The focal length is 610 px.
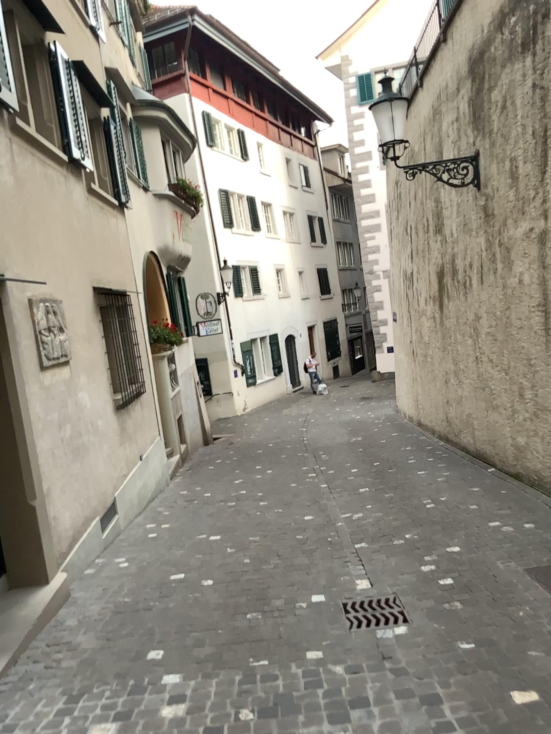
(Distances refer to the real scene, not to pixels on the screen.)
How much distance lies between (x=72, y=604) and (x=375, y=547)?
2.38 m

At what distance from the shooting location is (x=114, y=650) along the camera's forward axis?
367 cm

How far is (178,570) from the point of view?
4973 millimetres

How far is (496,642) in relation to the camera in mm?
3174

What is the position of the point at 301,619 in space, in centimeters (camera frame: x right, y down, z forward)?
(15, 159, 381)

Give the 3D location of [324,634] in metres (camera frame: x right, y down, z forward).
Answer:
(0.28, 1.57, 3.57)

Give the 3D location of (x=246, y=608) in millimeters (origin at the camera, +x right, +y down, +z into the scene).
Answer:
(-199, 1626, 4082)

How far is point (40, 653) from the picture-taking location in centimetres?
374

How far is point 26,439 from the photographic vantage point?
455cm

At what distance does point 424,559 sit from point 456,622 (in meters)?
1.07

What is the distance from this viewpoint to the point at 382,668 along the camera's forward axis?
3.08 m

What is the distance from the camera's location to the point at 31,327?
4.86m

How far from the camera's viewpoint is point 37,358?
493 cm

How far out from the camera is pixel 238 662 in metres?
3.33
